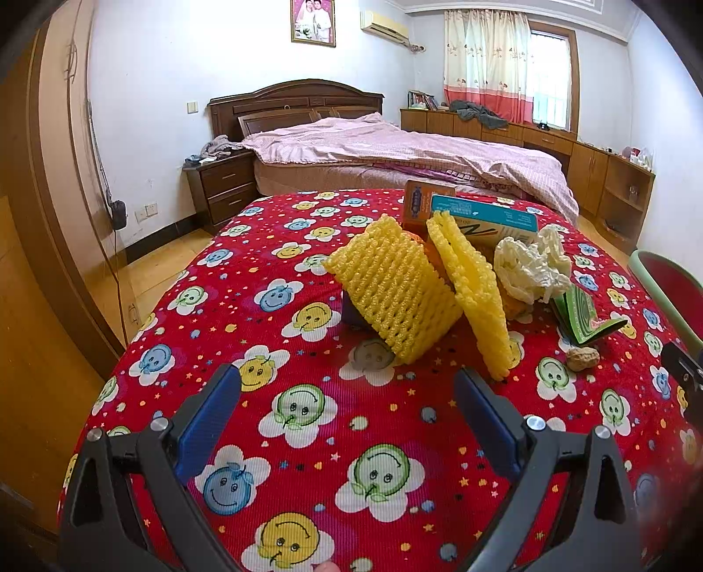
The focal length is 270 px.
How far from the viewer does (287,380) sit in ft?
0.491

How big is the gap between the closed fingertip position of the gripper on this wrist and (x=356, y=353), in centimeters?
3.5

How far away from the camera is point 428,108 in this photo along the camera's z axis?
9.745 ft

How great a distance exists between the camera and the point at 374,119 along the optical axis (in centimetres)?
247.9

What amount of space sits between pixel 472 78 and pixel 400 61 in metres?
1.004

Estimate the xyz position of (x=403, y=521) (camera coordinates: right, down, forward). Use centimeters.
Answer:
(2.4, 9.9, 8.3)

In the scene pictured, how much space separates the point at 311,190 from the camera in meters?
1.400

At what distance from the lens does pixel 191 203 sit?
5.665 feet

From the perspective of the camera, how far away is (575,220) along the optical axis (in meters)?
0.652

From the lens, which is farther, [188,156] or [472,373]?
[188,156]

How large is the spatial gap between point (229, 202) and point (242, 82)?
106.3 centimetres

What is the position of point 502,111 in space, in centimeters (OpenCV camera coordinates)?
(191.3, -223.2, 240.4)

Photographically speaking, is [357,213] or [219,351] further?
[357,213]

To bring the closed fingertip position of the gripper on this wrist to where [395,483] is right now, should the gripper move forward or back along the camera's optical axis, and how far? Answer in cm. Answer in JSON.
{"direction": "back", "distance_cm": 3.2}

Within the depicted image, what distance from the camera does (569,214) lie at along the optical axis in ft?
2.136

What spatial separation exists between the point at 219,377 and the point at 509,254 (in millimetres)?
180

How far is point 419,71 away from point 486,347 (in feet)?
14.113

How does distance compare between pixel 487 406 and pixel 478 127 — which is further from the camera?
pixel 478 127

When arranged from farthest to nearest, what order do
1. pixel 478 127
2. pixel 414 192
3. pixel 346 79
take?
1. pixel 478 127
2. pixel 346 79
3. pixel 414 192

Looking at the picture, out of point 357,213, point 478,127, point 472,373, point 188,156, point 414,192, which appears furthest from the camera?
point 478,127

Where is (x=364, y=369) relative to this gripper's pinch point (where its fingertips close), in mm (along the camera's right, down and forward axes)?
(9, 11, 23)

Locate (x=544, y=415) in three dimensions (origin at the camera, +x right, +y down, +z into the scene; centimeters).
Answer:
(11.1, 7.1, 11.2)

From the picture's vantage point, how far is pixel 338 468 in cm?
10.7

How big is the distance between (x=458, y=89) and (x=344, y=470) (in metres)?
4.009

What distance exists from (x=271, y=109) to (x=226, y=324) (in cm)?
232.8

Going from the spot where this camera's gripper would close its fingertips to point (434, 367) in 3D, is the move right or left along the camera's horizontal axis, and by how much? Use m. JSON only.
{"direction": "right", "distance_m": 0.051}

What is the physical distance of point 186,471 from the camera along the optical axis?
0.056 metres
